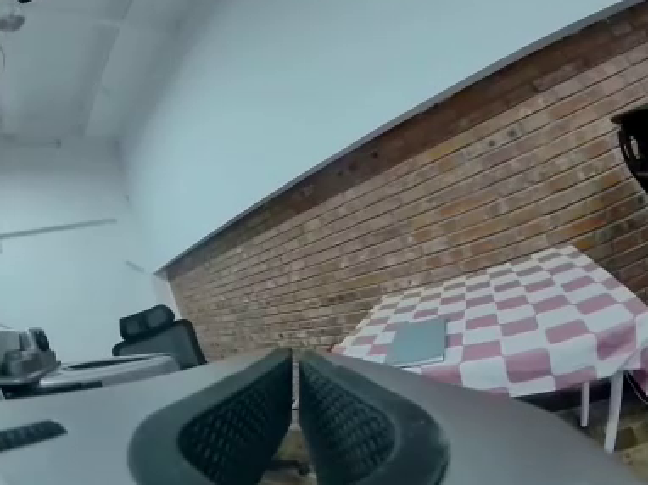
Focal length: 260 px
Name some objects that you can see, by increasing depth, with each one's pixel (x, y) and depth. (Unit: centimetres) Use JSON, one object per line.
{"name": "gray laptop", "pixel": [424, 341], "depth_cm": 57.9}
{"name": "black office chair", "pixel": [155, 329], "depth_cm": 144.3}

